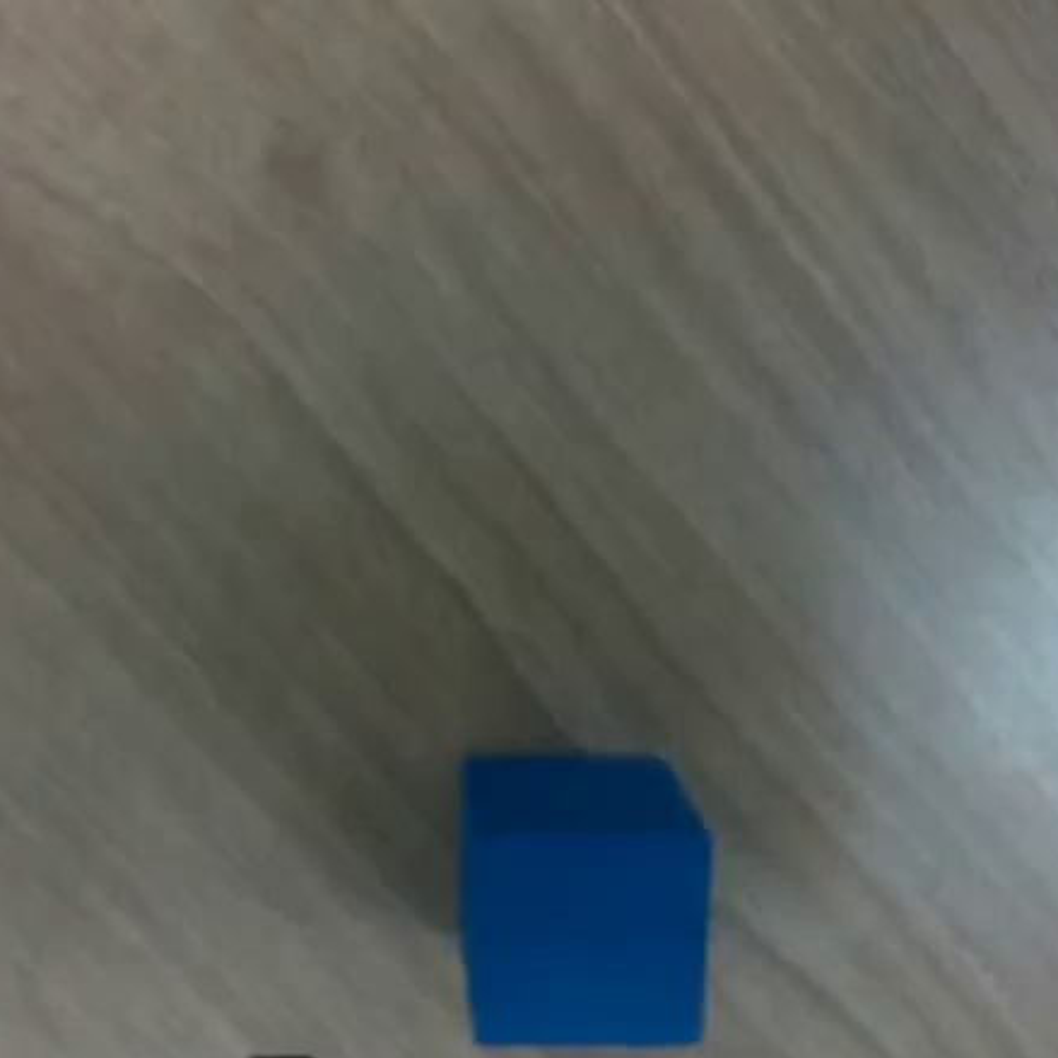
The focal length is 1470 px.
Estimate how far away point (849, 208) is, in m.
0.17
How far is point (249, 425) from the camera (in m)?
0.17
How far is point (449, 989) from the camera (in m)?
0.19
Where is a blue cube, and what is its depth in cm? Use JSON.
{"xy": [586, 849], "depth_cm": 15.8}
